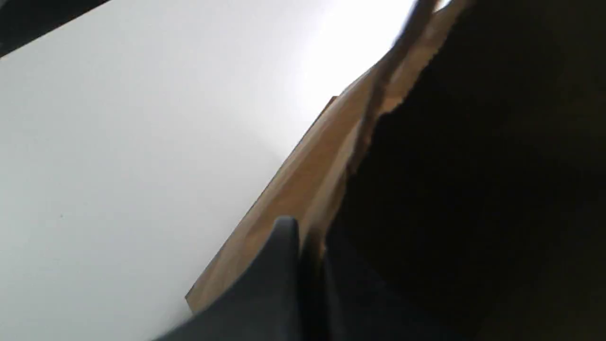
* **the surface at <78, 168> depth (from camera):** 41.3cm
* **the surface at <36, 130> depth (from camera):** 41.9cm
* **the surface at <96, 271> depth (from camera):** 38.0cm
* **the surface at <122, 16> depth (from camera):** 49.7cm
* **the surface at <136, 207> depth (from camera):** 41.0cm
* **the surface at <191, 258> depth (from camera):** 40.2cm
